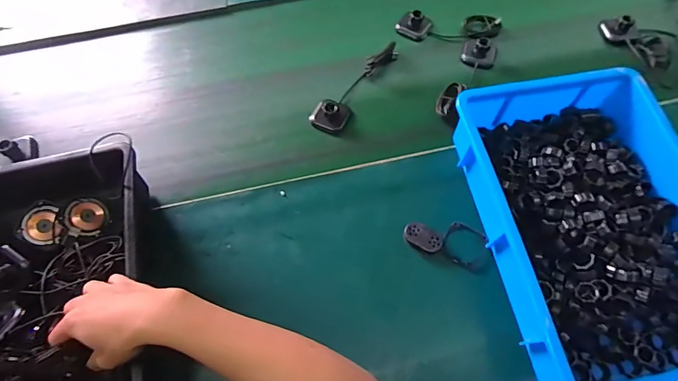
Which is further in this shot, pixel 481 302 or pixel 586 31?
pixel 586 31

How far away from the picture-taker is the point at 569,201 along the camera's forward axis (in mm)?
548

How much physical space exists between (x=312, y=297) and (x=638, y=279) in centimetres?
41.6

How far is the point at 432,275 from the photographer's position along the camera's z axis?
1.839 ft

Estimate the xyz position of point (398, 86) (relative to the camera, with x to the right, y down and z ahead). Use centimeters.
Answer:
(10.5, -18.4, 72.1)

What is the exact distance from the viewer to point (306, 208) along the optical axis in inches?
23.26

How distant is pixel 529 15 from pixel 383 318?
64.2 centimetres

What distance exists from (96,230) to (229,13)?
0.469m

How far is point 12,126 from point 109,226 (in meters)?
0.327

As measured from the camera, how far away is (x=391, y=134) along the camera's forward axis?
67.2cm

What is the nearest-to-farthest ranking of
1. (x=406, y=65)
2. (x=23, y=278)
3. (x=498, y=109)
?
(x=23, y=278), (x=498, y=109), (x=406, y=65)

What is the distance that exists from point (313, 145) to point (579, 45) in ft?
1.753

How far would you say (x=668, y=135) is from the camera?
565mm

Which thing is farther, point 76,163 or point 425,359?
point 76,163

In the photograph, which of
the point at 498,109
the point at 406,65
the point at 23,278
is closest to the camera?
the point at 23,278

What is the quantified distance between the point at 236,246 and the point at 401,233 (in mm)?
237

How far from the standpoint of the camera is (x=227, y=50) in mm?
755

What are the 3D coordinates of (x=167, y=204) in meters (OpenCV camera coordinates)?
(-0.258, 0.021, 0.602)

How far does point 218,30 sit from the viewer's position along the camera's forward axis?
0.769 metres

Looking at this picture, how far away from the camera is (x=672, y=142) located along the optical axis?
22.09 inches

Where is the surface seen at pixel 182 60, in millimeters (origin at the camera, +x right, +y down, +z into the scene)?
(-298, -247, 766)

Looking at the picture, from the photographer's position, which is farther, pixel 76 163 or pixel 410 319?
pixel 76 163

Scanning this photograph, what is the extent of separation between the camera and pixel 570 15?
2.596 feet
